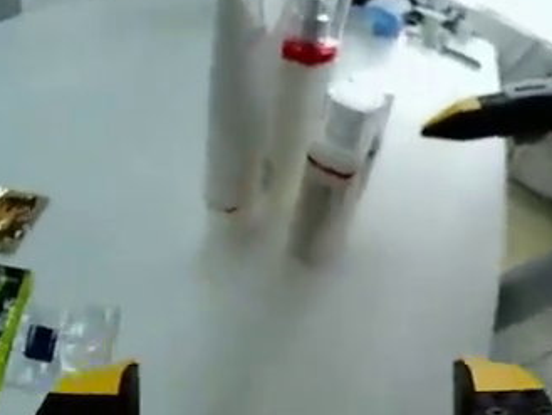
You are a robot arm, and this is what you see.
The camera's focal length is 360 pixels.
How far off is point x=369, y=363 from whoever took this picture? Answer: Approximately 19.3 cm.
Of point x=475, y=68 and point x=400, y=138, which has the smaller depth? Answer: Point x=400, y=138.
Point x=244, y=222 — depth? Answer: Approximately 25.7 cm.
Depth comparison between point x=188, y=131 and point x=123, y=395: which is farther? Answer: Point x=188, y=131.
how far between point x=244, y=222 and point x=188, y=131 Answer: Approximately 13.4 cm.
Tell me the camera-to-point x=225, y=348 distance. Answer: Approximately 18.8 cm.
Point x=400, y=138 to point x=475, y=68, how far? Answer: Approximately 65.5 cm.
